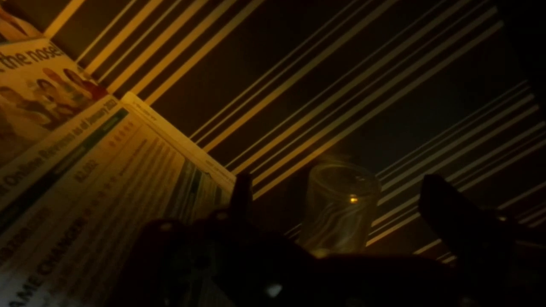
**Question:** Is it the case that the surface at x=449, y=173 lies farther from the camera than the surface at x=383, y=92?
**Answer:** Yes

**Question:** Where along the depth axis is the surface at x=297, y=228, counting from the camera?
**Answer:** 23.2 centimeters

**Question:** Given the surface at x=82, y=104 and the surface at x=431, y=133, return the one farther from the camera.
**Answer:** The surface at x=431, y=133

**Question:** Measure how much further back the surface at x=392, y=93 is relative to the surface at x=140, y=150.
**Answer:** 2.7 centimeters

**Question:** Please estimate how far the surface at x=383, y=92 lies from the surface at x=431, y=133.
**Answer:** 4.4 centimeters

